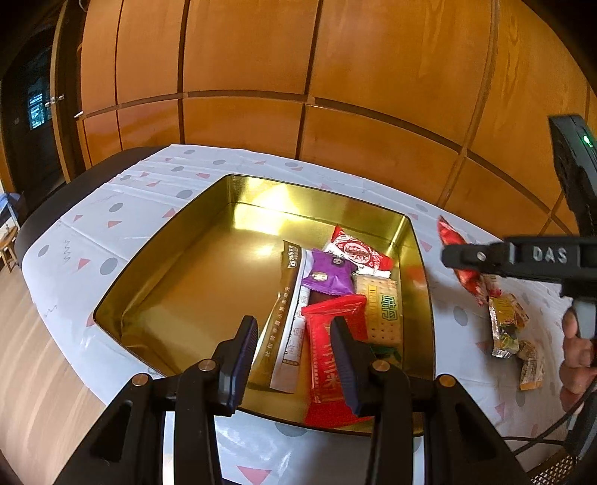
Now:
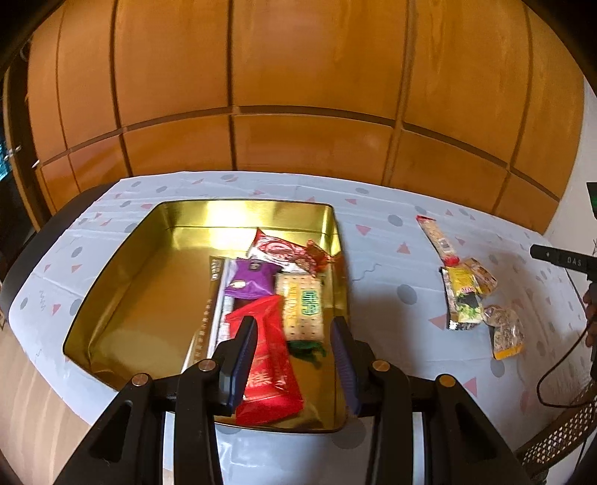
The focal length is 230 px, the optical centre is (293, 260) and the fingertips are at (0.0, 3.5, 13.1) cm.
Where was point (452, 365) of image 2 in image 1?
[488, 387]
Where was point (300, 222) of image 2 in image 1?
[373, 226]
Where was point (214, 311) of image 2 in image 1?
[290, 301]
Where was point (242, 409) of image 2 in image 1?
[312, 411]
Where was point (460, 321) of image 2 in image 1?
[501, 348]
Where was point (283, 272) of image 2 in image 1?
[359, 273]
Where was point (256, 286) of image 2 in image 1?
[338, 282]
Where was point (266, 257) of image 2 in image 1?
[343, 256]
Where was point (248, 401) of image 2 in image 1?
[320, 402]
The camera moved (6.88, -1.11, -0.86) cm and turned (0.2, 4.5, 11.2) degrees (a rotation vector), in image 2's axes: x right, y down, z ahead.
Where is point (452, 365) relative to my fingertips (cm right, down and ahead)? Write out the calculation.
In image 1: (488, 387)
Lens distortion: too large to triangulate
Depth by eye ≈ 19.5 cm
Right of the camera ≈ 18.0 cm
Down from the camera ≈ 11.8 cm
From the fingertips = (right, down, depth) - fingertips = (18.0, 11.8, 19.5) - (0.0, 3.5, 13.1) = (18.0, 8.3, 6.4) cm
Is that point where the fingertips would close? no
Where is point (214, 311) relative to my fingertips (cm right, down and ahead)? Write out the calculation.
In image 1: (290, 301)
Lens distortion: too large to triangulate
Depth by eye ≈ 22.3 cm
Right of the camera ≈ -8.2 cm
Down from the camera ≈ 5.2 cm
From the fingertips = (right, down, depth) - fingertips = (-8.2, 5.2, 22.3) - (0.0, 3.5, 13.1) = (-8.2, 1.7, 9.2) cm
Is that point where the fingertips would close? no
